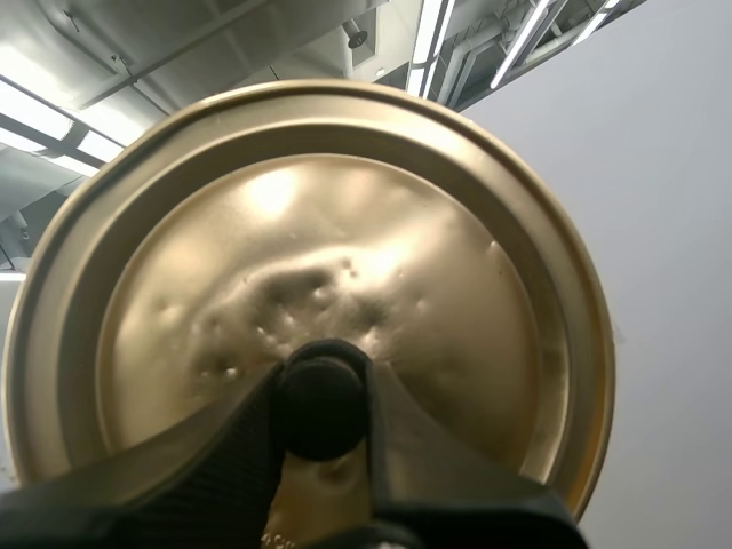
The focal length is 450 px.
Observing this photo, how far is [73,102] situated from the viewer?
2.50 meters

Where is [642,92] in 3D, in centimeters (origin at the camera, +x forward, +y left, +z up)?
(57.8, -35.2, 23.8)

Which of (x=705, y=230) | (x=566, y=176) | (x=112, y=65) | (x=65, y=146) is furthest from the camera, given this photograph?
(x=112, y=65)

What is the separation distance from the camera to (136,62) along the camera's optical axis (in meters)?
2.38

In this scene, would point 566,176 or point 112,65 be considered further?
point 112,65

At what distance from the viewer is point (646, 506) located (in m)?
0.45

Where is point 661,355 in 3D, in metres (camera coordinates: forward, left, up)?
(0.485, -0.317, -0.090)

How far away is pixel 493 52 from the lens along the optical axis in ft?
11.77

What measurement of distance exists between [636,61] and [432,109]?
60.1 cm

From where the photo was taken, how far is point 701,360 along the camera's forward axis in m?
0.47

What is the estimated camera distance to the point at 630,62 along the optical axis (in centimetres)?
59.6

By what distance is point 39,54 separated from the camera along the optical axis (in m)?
2.20

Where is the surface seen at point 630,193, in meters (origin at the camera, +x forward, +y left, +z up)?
(0.549, -0.319, 0.099)

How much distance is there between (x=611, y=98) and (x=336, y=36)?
2768mm

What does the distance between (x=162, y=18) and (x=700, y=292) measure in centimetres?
254.6

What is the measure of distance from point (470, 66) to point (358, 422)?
4.04 m

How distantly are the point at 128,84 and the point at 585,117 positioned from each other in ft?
8.76

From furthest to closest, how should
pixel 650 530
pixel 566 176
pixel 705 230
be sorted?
pixel 566 176, pixel 705 230, pixel 650 530

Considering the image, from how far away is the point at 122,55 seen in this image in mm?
2312

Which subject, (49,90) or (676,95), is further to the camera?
(49,90)

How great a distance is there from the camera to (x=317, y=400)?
0.375 feet

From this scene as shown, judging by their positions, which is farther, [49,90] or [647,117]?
[49,90]

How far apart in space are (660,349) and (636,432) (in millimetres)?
96
